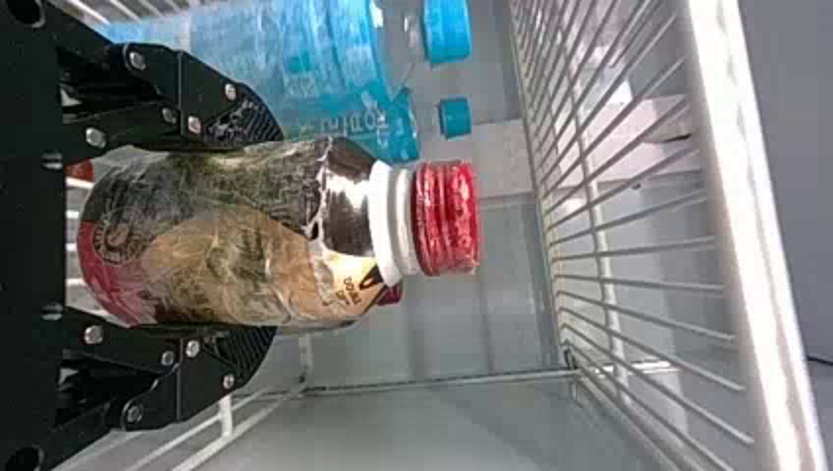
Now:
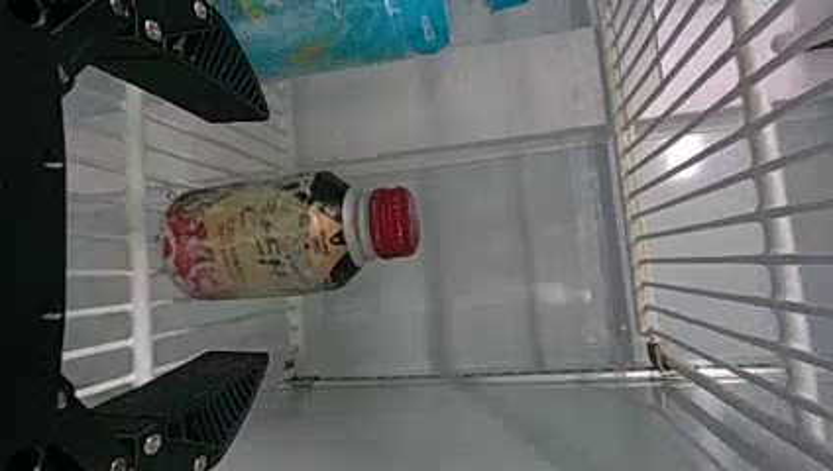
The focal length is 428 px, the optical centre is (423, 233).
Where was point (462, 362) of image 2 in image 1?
[433, 370]
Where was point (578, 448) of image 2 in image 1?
[507, 421]
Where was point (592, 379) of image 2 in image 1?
[527, 378]
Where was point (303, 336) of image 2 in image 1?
[311, 356]
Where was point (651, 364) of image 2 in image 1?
[566, 365]
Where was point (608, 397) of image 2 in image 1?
[534, 390]
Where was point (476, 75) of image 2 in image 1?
[438, 154]
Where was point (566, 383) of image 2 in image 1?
[509, 382]
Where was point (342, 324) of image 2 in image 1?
[341, 345]
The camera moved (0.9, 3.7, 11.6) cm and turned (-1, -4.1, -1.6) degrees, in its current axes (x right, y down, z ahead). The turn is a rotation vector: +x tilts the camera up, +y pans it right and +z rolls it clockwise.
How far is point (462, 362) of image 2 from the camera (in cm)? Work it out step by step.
Same point in image 1: (433, 370)
Lens distortion: small
Corrected for the turn = (433, 370) rotated by (1, 4.1, 1.6) degrees = (460, 363)
Disparity in x = 460 - 462 = -2 px, too small to triangulate
Depth by eye ≈ 35.0 cm
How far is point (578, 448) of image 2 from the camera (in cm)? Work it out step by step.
Same point in image 1: (507, 421)
Lens distortion: small
Corrected for the turn = (507, 421) rotated by (1, 4.1, 1.6) degrees = (533, 418)
Disparity in x = 533 - 578 = -45 px
Pixels from centre = 533 - 423 = 110 px
Depth = (focal length × move right - pixels from centre × move ahead) / disparity = (428 × 0.9 - 110 × 11.6) / (-45) = (385.2 - 1276) / (-45) = -890.8 / (-45) = 19.8 cm
